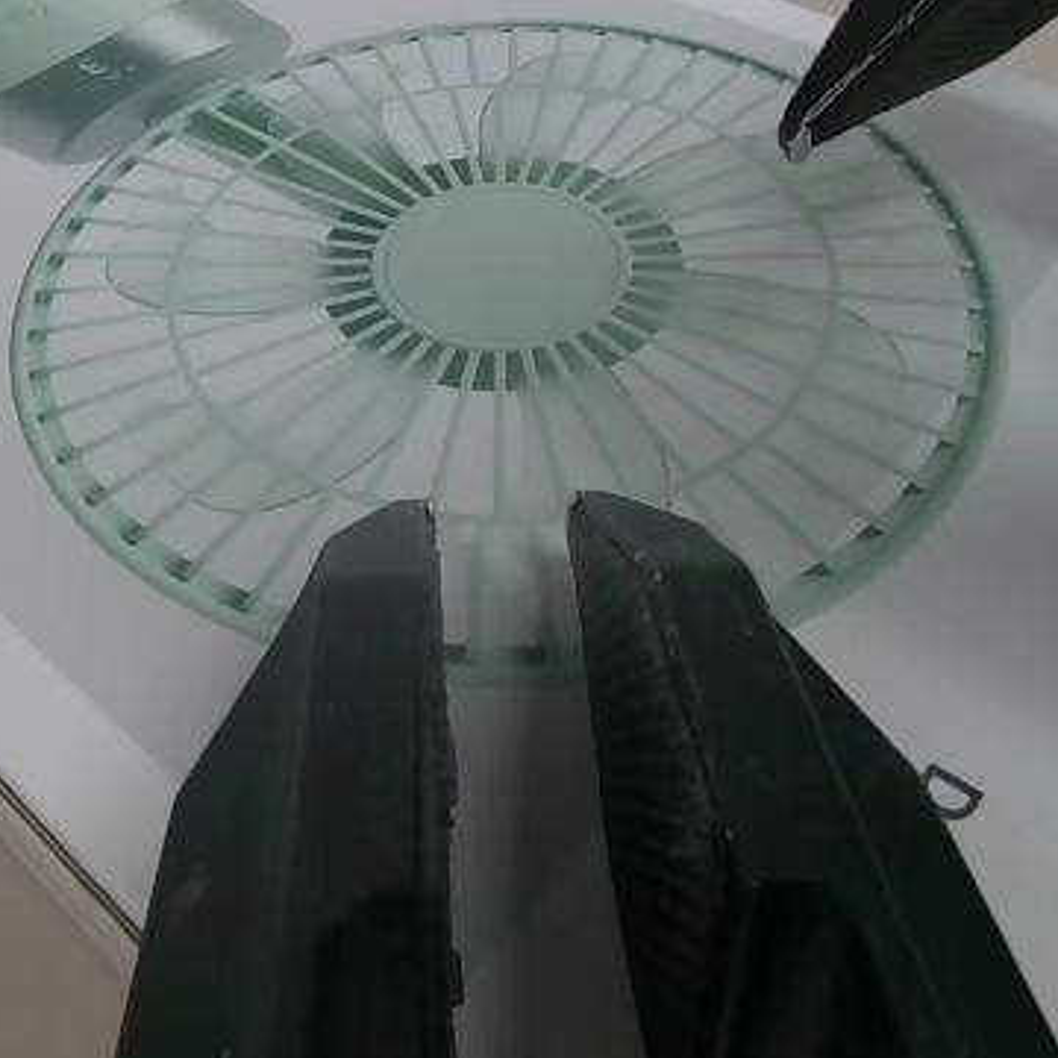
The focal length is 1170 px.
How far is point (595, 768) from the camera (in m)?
0.096
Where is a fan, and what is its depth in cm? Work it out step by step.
Location: (489, 274)
Edge pixels: (30, 440), (975, 249)
Span in pixels = sqrt((975 - 30)**2 + (440 - 249)**2) = 964 px
Physical span ~ 10.4 cm
Depth = focal length * physical span / span in pixels = 1170 * 10.4 / 964 = 12.6 cm
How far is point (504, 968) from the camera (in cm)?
8.4
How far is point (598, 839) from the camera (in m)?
0.091
